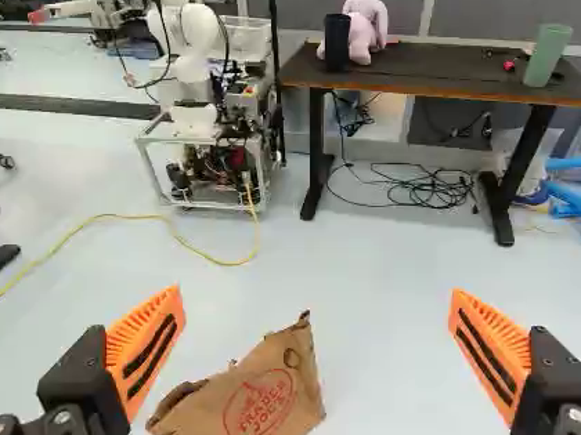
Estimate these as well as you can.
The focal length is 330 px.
**What's the camera's distance to the black cup @ x=336, y=40?**
3.7 ft

**In terms of distance from the camera, does the pink plush toy @ x=367, y=18 exceed the green cup @ x=547, y=54? (Y/N)**
Y

**the depth at point x=50, y=305?**
4.1 ft

**Is the distance from the camera to point x=314, y=126 greater than the distance to point x=78, y=104? (Y/N)**
N

**Need to know the nearer one: point x=273, y=321 or point x=119, y=366.**
point x=119, y=366

**Give me the depth of point x=199, y=260.**
4.6 ft

**For this image, is point x=248, y=153 less than 2.4 ft away from the camera? (Y/N)**
N

